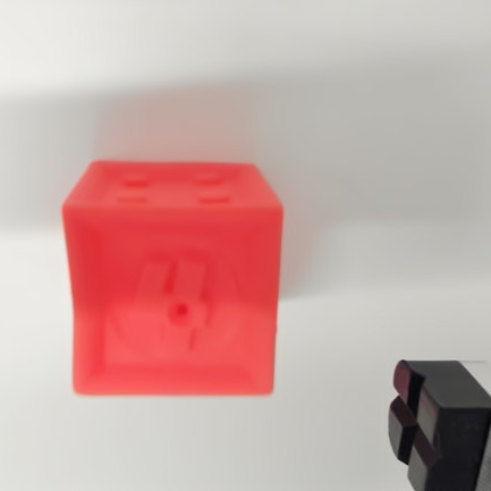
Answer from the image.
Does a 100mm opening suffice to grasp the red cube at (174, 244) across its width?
yes
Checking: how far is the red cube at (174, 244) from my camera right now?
roughly 14cm
